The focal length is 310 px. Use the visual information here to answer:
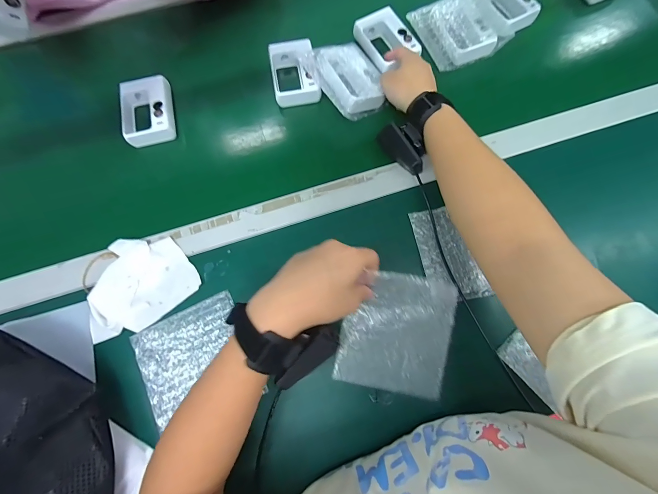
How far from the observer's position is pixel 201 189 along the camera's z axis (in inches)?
33.26

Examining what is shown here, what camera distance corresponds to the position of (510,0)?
475 mm

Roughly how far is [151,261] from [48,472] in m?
0.218

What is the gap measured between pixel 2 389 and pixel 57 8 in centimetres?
55.8

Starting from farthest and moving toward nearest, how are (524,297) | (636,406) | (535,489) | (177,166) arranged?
(177,166) → (524,297) → (535,489) → (636,406)

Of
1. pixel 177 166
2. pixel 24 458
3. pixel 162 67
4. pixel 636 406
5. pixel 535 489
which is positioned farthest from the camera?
pixel 177 166

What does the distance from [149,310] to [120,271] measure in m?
0.057

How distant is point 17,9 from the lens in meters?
0.334

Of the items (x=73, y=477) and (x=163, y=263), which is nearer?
(x=73, y=477)

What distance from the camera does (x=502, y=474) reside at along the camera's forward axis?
21.6 centimetres

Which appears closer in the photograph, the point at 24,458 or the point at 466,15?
the point at 24,458

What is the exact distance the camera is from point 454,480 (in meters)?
0.215

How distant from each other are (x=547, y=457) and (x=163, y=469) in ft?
0.955

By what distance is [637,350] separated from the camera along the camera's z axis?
7.50 inches

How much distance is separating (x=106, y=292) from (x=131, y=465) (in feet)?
0.609

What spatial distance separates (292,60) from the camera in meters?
0.463

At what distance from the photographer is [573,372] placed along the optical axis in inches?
8.20

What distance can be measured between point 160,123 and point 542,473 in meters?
0.536

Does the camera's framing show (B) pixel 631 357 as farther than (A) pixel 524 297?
No

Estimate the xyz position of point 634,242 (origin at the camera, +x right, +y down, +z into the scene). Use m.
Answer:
(0.370, -0.005, 0.372)

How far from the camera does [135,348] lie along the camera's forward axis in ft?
1.156

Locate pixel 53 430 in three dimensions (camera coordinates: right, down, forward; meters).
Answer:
(-0.269, 0.180, 0.301)

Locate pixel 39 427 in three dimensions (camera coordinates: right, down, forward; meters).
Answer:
(-0.279, 0.174, 0.297)
